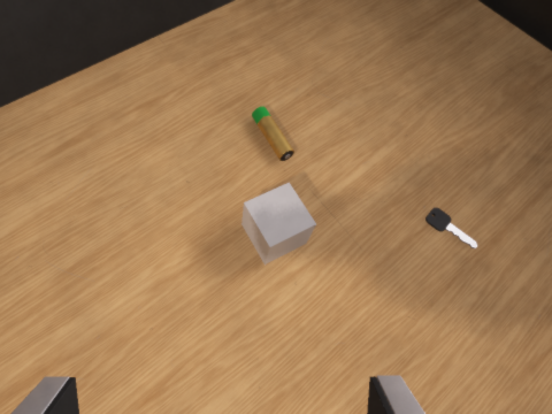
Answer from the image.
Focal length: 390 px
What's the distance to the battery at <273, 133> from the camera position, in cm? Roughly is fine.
Roughly 41 cm
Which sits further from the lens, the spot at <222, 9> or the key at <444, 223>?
The spot at <222, 9>
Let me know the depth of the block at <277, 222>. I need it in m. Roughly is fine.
Roughly 0.33 m
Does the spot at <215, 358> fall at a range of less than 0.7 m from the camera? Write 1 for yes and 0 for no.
1
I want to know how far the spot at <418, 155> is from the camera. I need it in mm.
Roughly 445 mm
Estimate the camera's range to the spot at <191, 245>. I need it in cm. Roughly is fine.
Roughly 36 cm
